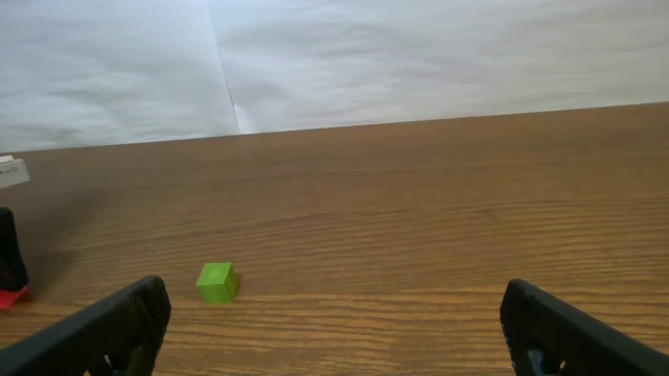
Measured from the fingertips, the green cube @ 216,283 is 9.3 inches away.
